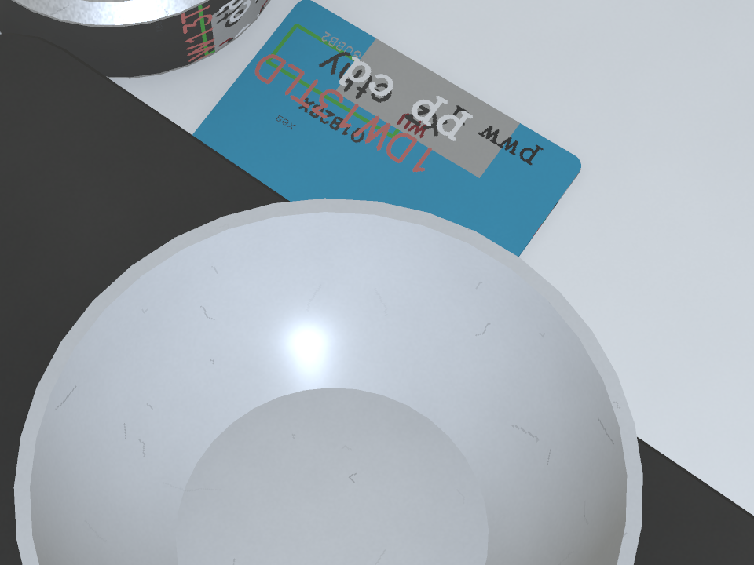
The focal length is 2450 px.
Along the camera's viewing axis, the card at column 382, row 133 is 61.6 cm out.
The direct distance between the card at column 382, row 133 and point column 133, row 397 works out to 14.9 cm.
Measured from the camera, point column 395, row 402 is 50.3 cm away.
The actual distance between point column 192, row 148 and point column 262, row 246 is close to 5.0 cm.
